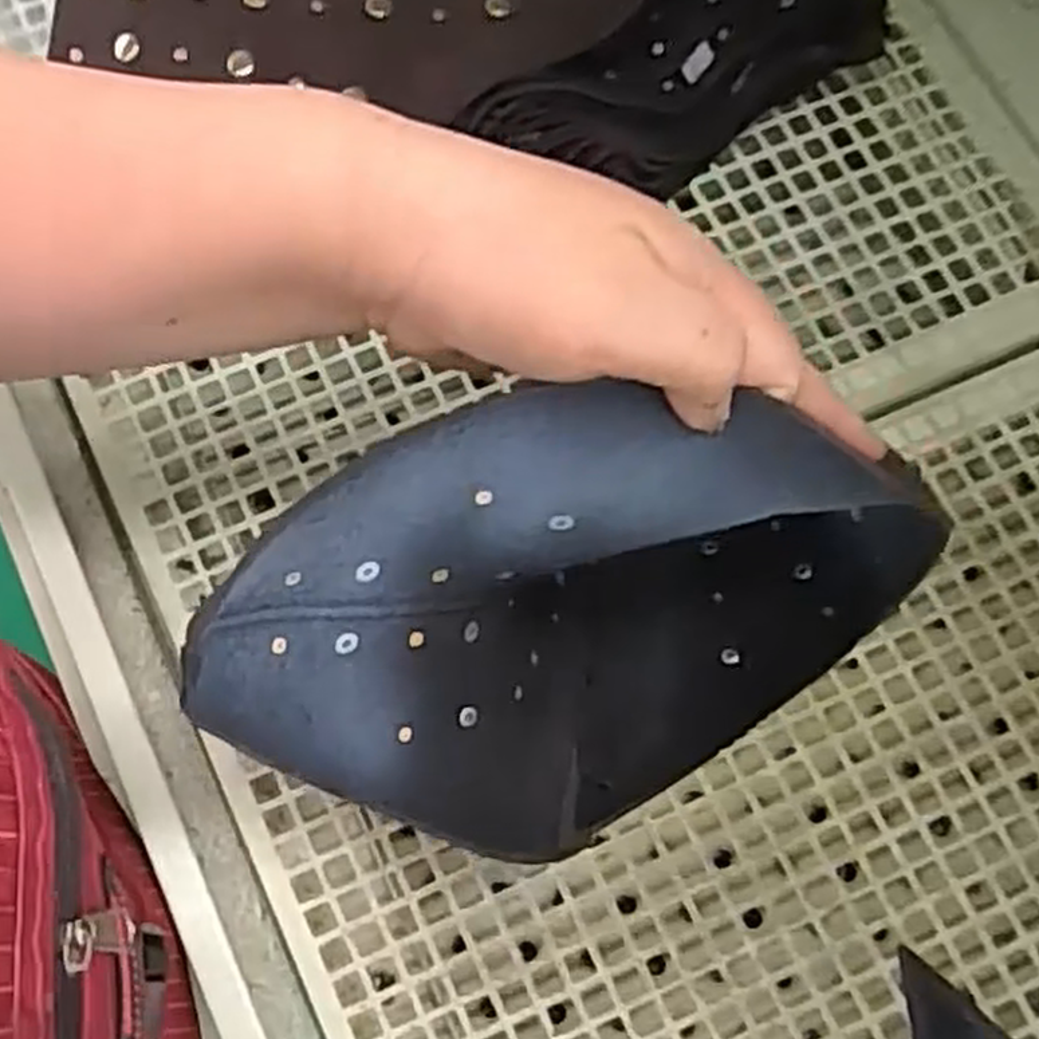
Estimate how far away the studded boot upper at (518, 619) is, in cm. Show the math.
Edges: (183, 707), (946, 517)
Actual size ~ 24.7 cm
Size in the image = sqrt((946 - 183)**2 + (707 - 517)**2) = 786 px
Focal length ~ 1040 px
Distance = focal length * actual size / size in the image = 1040 * 24.7 / 786 = 32.7 cm
